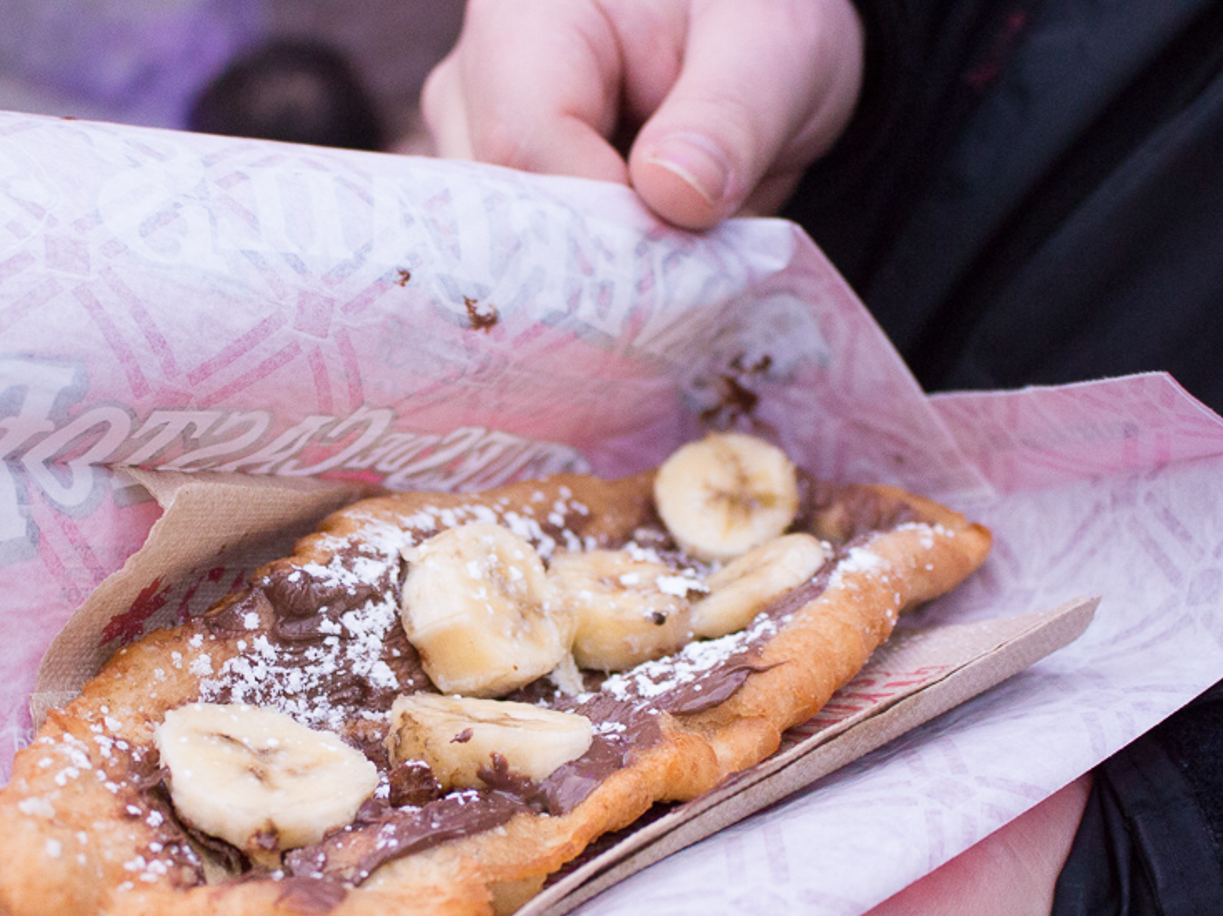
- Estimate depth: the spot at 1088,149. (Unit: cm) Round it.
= 30
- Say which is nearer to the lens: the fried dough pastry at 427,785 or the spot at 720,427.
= fried dough pastry at 427,785
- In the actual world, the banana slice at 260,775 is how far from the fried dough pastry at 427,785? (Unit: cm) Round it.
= 3
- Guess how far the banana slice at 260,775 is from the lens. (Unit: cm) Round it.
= 20
